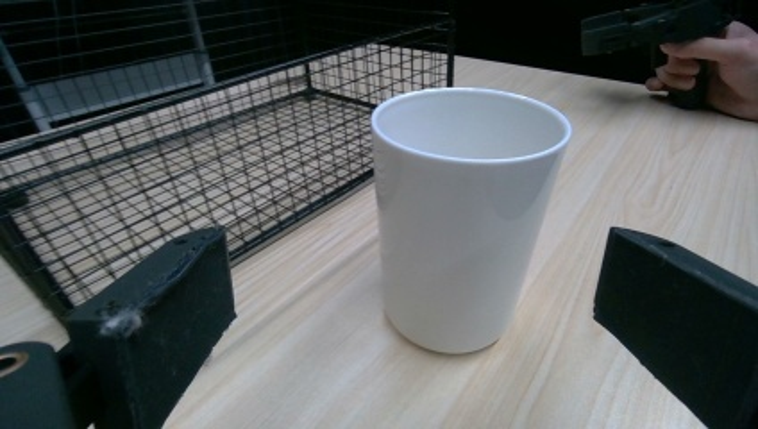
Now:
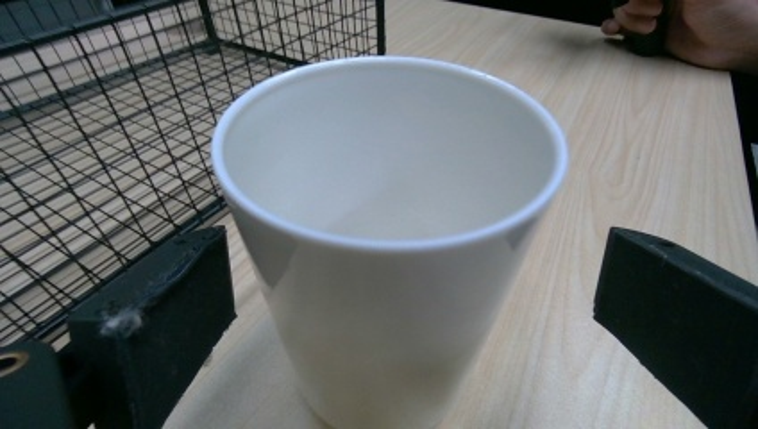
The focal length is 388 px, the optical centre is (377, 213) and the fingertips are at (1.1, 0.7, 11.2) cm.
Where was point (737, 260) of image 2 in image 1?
[754, 271]
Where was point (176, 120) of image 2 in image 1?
[275, 150]
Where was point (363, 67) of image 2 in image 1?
[431, 96]
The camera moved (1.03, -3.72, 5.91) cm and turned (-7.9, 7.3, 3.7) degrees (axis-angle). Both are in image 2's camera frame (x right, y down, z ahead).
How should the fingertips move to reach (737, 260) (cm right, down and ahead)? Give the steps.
Same point in image 1: (754, 271)
Lens distortion: small
Without the rotation = (754, 271) rotated by (7.9, -7.3, -3.7) degrees = (667, 194)
Shift in x = 667 - 737 = -70 px
Pixels from centre = 667 - 377 = 290 px
Depth = (focal length · move right - pixels from centre · move ahead) / shift = (388 · 1.03 - 290 · 5.91) / (-70) = (399.64 - 1713.9) / (-70) = -1314.26 / (-70) = 18.8 cm
Right of the camera ≈ 17.6 cm
Down from the camera ≈ 2.3 cm
From the fingertips = (right, down, depth) - fingertips = (17.6, 2.3, 18.8) - (1.1, 0.7, 11.2) = (16.5, 1.6, 7.6) cm
If I closed now, would that point be between the fingertips? no
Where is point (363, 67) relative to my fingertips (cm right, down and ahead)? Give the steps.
Same point in image 1: (431, 96)
Lens distortion: small
Without the rotation = (431, 96) rotated by (7.9, -7.3, -3.7) degrees = (373, 34)
Shift in y = 34 - 67 = -33 px
Pixels from centre = 34 - 213 = -179 px
Depth = (focal length · move down - pixels from centre · move ahead) / shift = (388 · (-3.72) - (-179) · 5.91) / (-33) = (-1443.36 - (-1057.89)) / (-33) = -385.47 / (-33) = 11.7 cm
Right of the camera = (x - centre x) · depth / focal length = (363 - 377) · 11.7 / 388 = -0.4 cm
Down from the camera = (y - centre y) · depth / focal length = (67 - 213) · 11.7 / 388 = -4.4 cm
From the fingertips = (right, down, depth) - fingertips = (-0.4, -4.4, 11.7) - (1.1, 0.7, 11.2) = (-1.5, -5.1, 0.5) cm
If I closed now, would that point be between the fingertips? no
